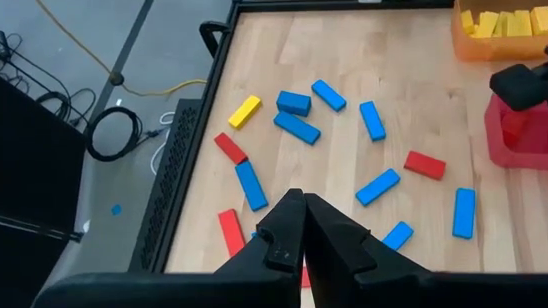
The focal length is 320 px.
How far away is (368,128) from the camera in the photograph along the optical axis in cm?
58.0

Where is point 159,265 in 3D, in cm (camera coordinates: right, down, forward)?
(-19.1, 18.6, 54.2)

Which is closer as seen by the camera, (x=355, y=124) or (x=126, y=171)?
(x=355, y=124)

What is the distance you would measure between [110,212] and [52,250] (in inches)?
10.89

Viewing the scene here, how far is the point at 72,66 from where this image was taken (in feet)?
6.82

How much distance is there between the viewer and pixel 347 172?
564 millimetres

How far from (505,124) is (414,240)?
0.24 m

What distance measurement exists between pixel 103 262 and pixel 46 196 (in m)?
0.38

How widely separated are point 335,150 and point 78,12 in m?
2.51

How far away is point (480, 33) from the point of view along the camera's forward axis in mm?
586

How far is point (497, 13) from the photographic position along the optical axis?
0.61m

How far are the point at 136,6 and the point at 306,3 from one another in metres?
1.91

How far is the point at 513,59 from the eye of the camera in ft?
1.95

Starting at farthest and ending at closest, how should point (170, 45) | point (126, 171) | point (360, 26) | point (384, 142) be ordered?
1. point (170, 45)
2. point (126, 171)
3. point (360, 26)
4. point (384, 142)

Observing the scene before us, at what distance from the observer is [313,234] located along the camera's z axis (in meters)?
0.09

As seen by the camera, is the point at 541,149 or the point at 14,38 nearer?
the point at 541,149

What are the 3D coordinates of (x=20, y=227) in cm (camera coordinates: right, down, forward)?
(-100.4, 29.1, 128.3)

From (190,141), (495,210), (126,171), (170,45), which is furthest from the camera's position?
(170,45)

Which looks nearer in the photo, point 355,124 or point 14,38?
point 355,124

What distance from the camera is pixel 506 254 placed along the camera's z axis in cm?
46.4

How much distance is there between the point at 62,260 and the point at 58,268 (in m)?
0.04

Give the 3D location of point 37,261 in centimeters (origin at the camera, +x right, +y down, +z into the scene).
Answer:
(-101.5, 46.1, 139.0)

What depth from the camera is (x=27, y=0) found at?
2.49 metres
